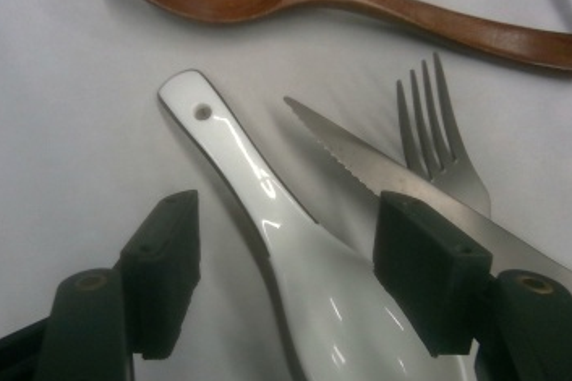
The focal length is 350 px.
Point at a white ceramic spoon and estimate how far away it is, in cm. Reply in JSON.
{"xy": [360, 347], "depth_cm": 10.5}
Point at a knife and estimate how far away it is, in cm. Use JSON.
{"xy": [373, 169], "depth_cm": 11.4}
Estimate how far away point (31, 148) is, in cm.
11.8
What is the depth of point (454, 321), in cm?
6.5
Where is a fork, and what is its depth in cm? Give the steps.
Location: (438, 162)
Edge pixels: (405, 155), (458, 136)
Size in pixels = sqrt((458 - 405)^2 + (155 - 136)^2) = 56 px
Real size ≈ 2.1 cm
Depth = focal length * real size / size in pixels = 350 * 2.1 / 56 = 13.1 cm
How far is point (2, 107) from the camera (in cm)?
11.9
